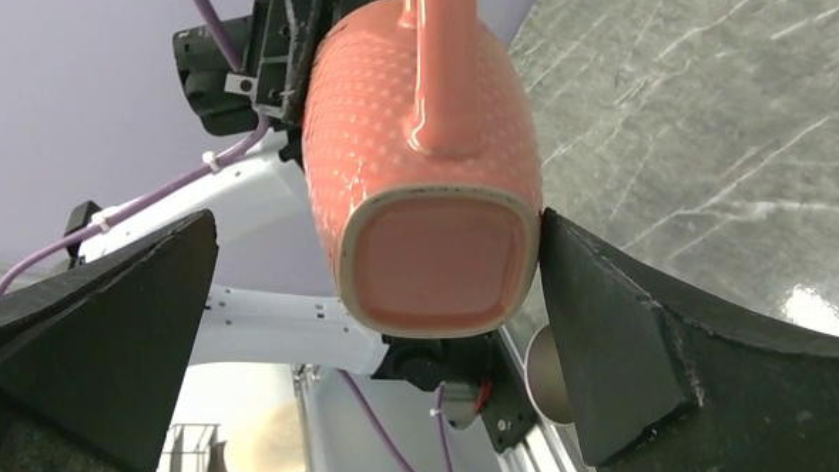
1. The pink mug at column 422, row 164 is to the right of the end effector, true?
yes
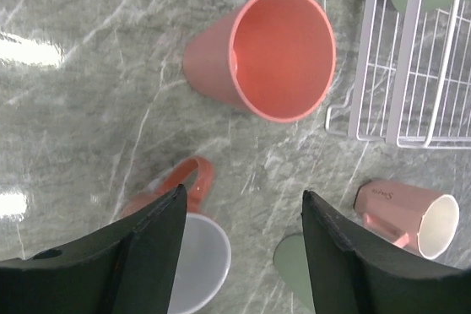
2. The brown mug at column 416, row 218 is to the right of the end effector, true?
yes
